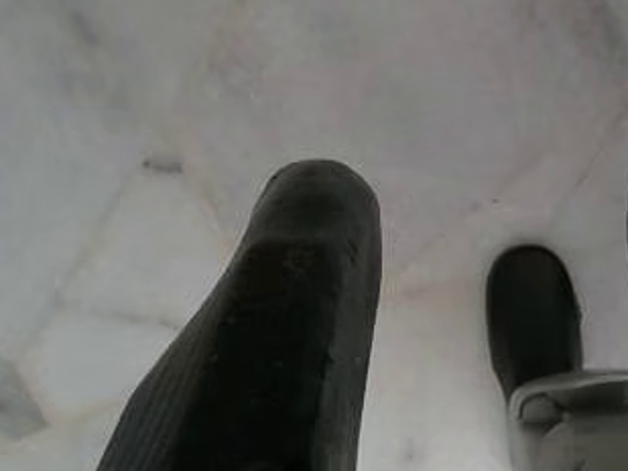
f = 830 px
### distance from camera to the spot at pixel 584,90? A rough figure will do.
around 0.62 meters

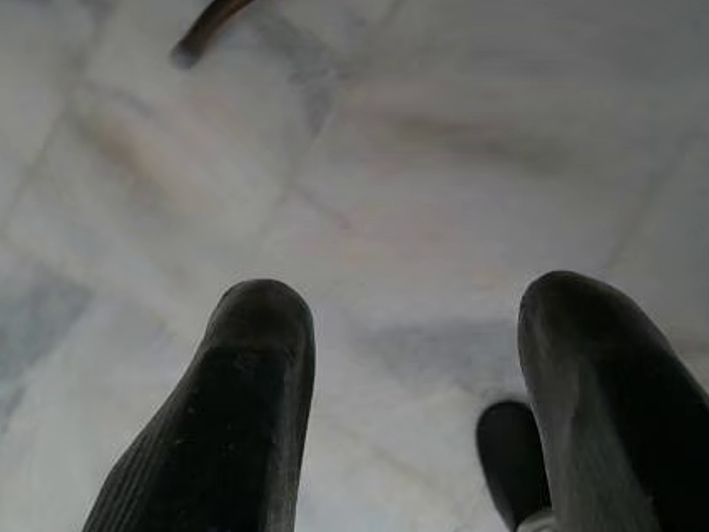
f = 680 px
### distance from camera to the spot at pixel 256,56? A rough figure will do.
around 0.74 meters

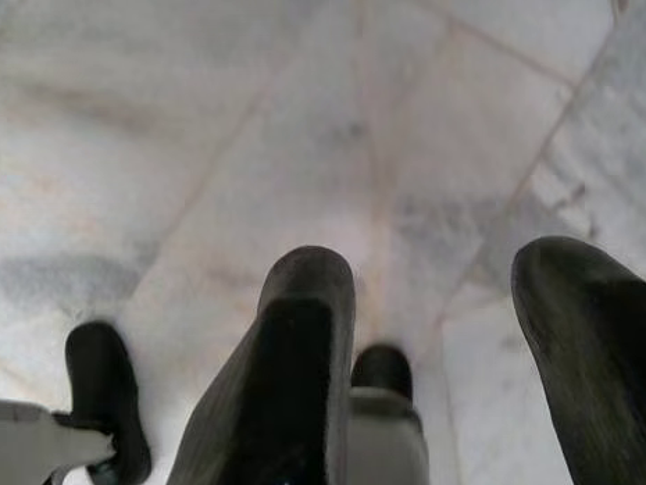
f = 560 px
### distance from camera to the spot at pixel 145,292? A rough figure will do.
around 0.67 meters

